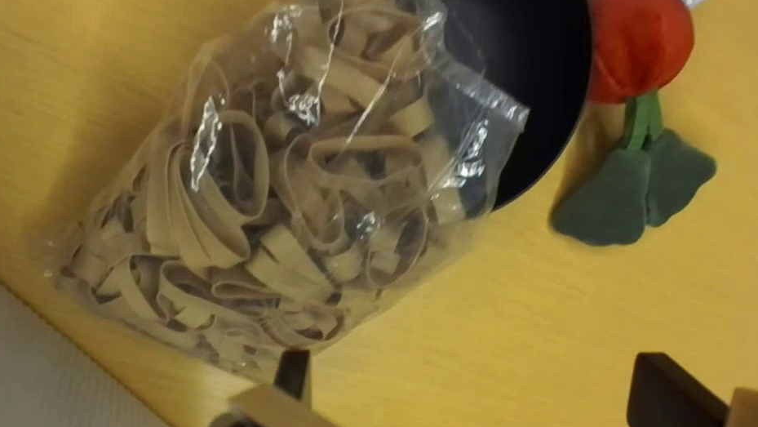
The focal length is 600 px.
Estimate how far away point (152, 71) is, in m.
0.357
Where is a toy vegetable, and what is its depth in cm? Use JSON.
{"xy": [645, 184], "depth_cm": 43.4}
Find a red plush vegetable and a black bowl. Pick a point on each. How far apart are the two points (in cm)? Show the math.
Red plush vegetable: at (641, 18), depth ≈ 35.5 cm
Black bowl: at (529, 28), depth ≈ 38.1 cm
Gap in the image plane ≈ 5.9 cm
Depth gap = 38.1 - 35.5 = 2.6 cm
Total distance = √(gap in the image plane² + depth gap²) = √(5.9² + 2.6²) = 6.4 cm
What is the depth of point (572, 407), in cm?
53.9
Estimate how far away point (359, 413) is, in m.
0.485
